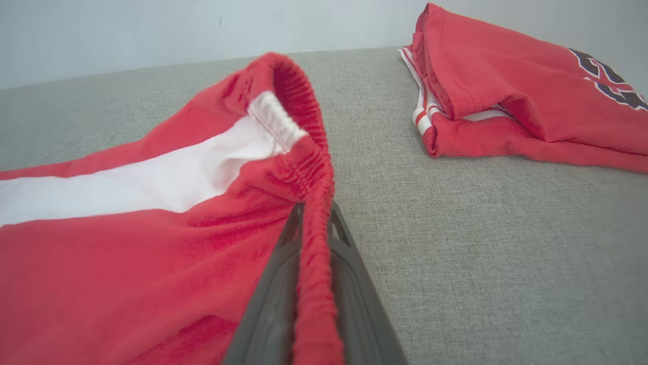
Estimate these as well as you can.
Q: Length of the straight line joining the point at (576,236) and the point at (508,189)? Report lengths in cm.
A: 4.7 centimetres
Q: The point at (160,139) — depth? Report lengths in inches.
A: 6.9 inches
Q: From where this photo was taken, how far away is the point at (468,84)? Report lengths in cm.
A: 18.3 centimetres
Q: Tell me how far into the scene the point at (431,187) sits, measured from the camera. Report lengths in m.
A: 0.171 metres
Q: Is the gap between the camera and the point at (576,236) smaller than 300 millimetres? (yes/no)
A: yes
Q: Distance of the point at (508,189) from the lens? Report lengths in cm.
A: 16.9 centimetres
